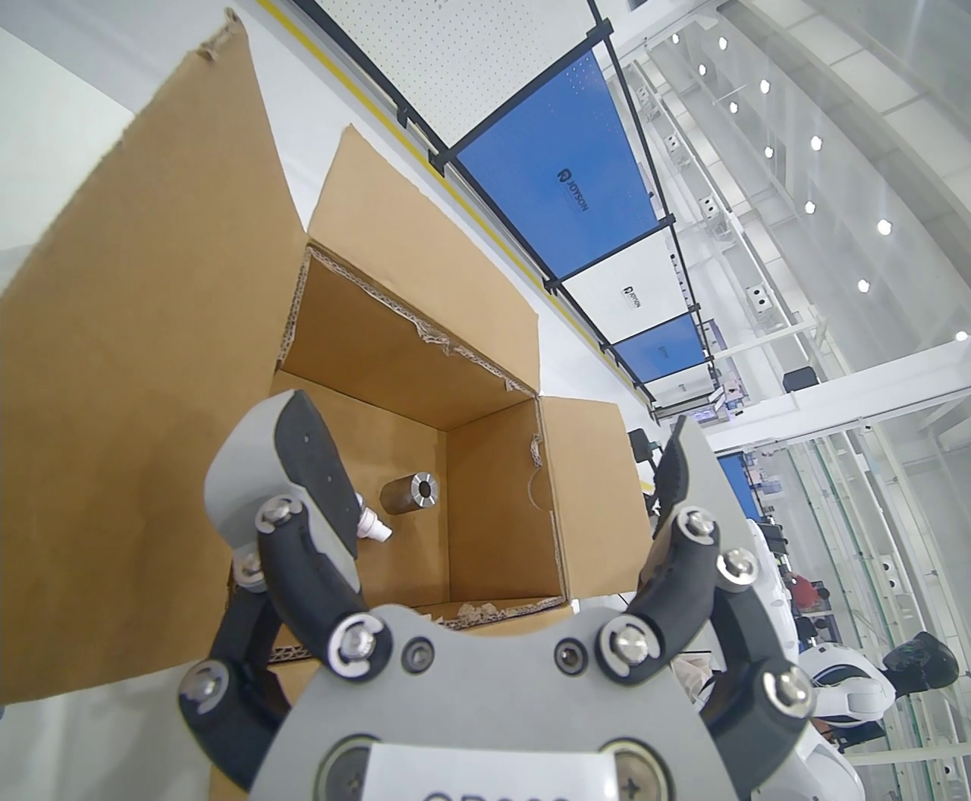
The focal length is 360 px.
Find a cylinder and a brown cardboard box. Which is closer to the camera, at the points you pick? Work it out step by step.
Cylinder: pixel (410, 493), depth ~ 36.6 cm
Brown cardboard box: pixel (399, 318), depth ~ 29.5 cm
Compare the depths: 29.5 < 36.6
Answer: brown cardboard box
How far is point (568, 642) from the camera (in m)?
0.060
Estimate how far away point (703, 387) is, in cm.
517.0
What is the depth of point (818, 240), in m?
5.190
